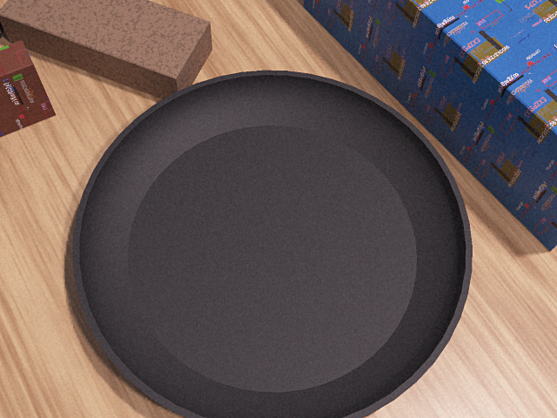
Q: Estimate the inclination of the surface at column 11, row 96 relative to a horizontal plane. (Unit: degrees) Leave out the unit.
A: 90
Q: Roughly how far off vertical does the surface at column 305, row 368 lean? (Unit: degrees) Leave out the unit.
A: 90
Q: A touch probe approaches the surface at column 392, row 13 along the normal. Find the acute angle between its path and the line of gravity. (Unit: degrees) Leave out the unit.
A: 90
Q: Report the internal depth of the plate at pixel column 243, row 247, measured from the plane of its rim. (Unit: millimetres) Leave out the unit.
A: 24
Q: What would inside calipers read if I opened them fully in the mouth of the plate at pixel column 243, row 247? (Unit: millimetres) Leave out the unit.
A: 230
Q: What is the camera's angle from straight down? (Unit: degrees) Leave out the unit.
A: 27
